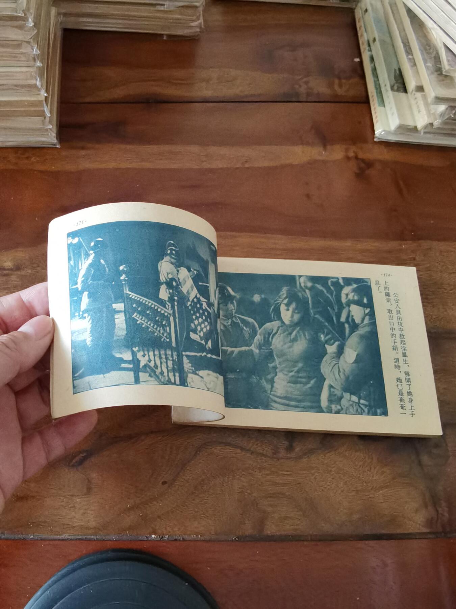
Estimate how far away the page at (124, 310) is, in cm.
21.2
